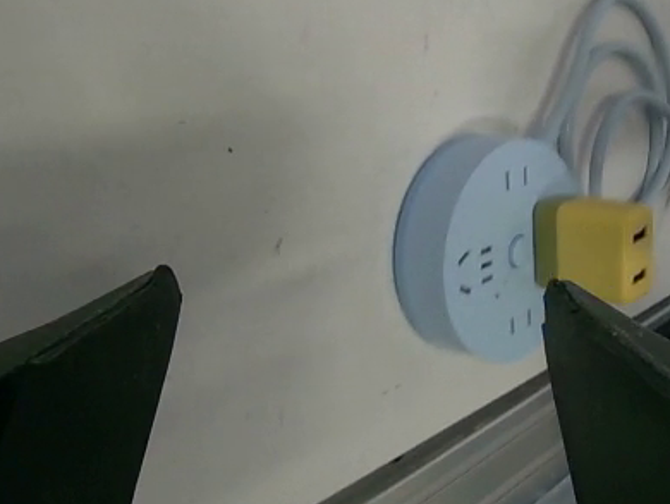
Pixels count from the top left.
Depth reading at the spot at (316, 67)?
(A) 15.7 cm
(B) 24.4 cm
(C) 59.1 cm
(D) 38.0 cm
-> (B) 24.4 cm
Is the spot at (578, 102) nearer to the point the photo was taken from than the spot at (69, 219)?
(A) Yes
(B) No
-> (B) No
Straight-line distance, the spot at (69, 219) to the spot at (316, 67)?
(A) 32.0 cm
(B) 18.0 cm
(C) 10.1 cm
(D) 5.7 cm
-> (C) 10.1 cm
I want to know how far the spot at (610, 90) is from the spot at (578, 102).
(A) 4.3 cm
(B) 0.9 cm
(C) 2.0 cm
-> (A) 4.3 cm
Is the spot at (610, 90) nearer to the point the photo was taken from than the spot at (35, 434)?
(A) No
(B) Yes
-> (A) No
Depth estimate for the spot at (100, 136), please.
(A) 20.0 cm
(B) 39.6 cm
-> (A) 20.0 cm
